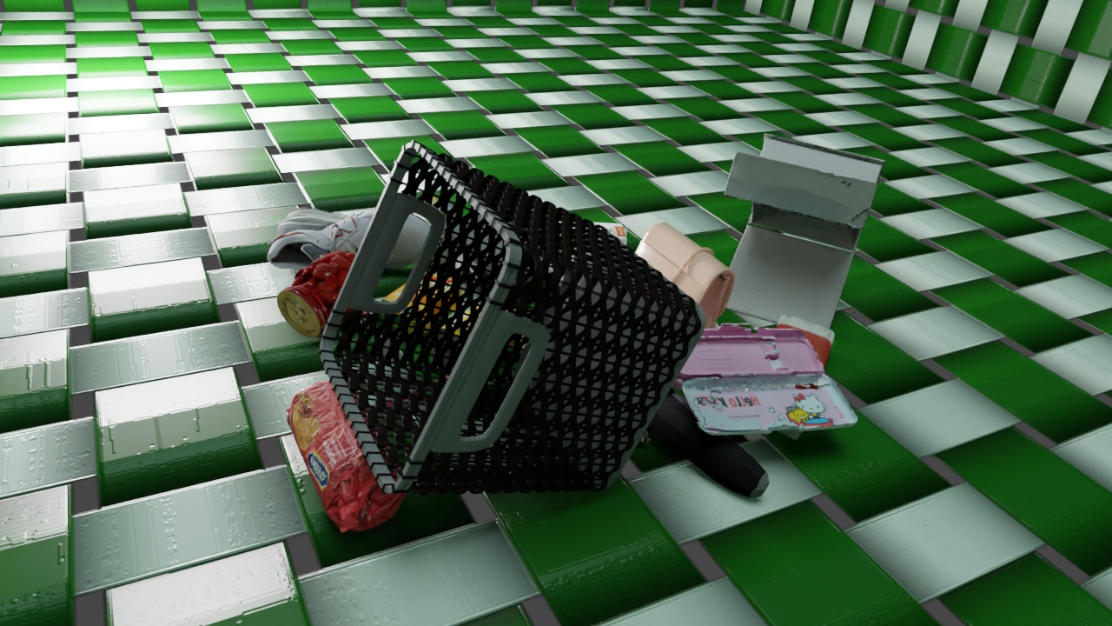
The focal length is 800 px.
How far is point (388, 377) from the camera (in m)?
0.90
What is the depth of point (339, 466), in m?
0.73
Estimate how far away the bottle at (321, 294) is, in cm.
100.8
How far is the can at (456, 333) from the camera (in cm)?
97.2
